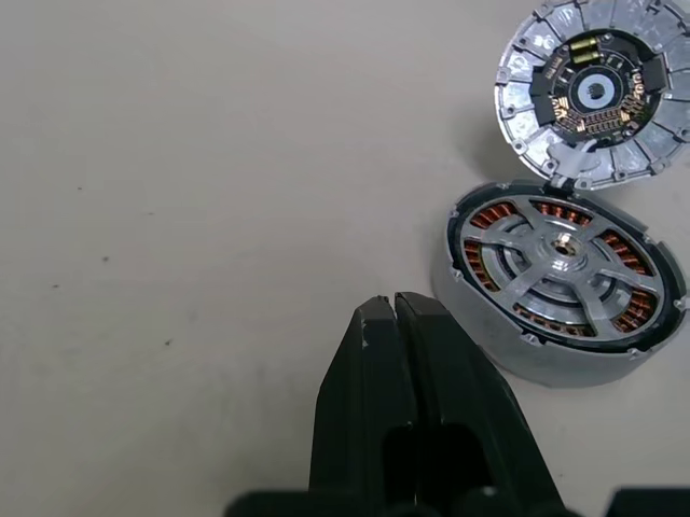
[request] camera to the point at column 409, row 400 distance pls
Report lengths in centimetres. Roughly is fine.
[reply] 6 centimetres
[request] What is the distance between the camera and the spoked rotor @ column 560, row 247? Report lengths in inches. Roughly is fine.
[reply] 7 inches
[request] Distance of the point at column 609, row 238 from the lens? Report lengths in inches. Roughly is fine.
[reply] 7 inches
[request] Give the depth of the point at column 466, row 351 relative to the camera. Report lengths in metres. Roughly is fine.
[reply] 0.07 metres
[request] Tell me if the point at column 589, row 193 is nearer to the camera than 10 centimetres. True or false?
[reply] false
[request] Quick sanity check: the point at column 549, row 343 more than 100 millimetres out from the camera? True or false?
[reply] true
